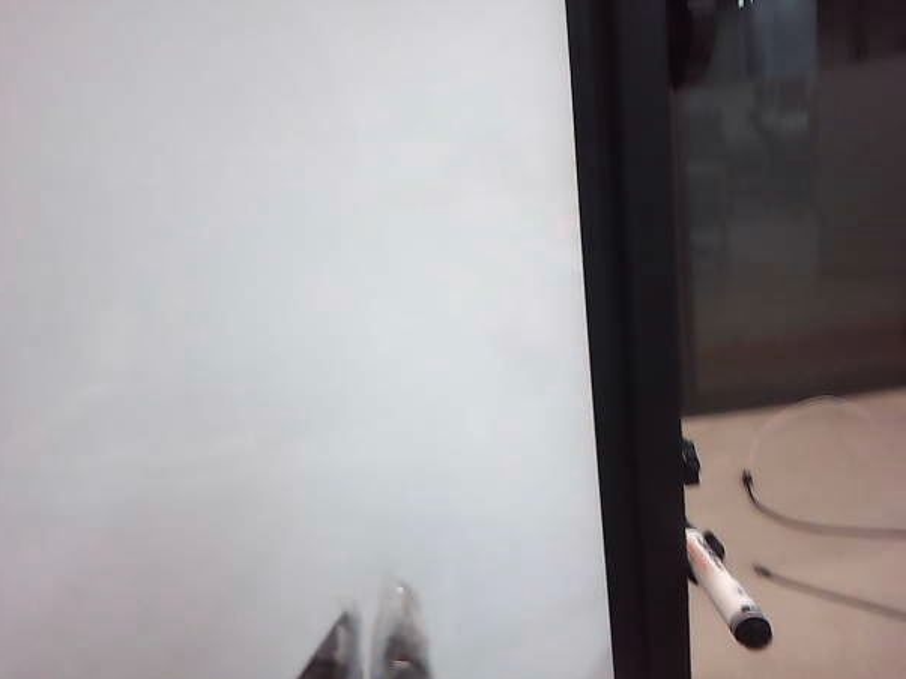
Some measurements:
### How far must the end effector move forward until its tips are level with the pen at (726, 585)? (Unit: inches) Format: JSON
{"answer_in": 5.8}

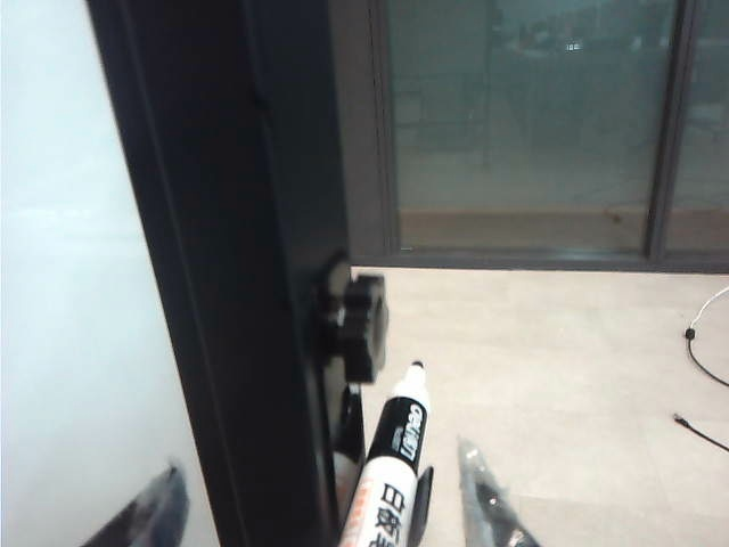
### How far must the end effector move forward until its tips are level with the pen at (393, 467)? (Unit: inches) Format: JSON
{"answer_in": 1.1}

